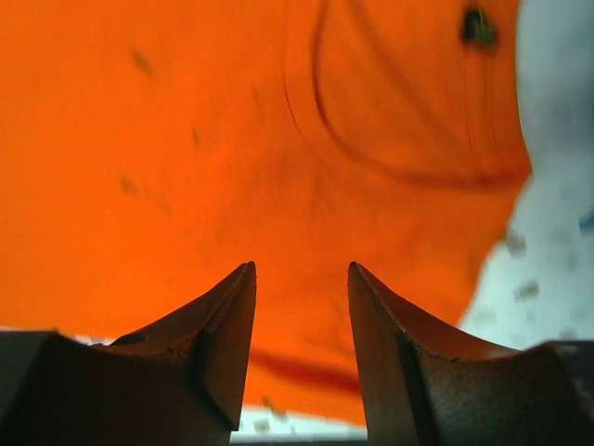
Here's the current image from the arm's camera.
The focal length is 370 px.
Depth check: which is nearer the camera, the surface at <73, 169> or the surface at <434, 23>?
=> The surface at <434, 23>.
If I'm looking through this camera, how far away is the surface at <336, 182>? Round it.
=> 21 centimeters.
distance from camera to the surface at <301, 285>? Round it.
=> 25 centimeters.
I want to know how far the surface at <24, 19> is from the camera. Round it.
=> 20 centimeters.
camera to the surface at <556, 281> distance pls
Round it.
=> 21 centimeters.
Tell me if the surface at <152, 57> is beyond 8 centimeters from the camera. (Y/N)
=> Y.
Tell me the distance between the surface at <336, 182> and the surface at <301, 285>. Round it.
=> 8 centimeters.
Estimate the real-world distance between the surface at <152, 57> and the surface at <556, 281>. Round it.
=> 26 centimeters.
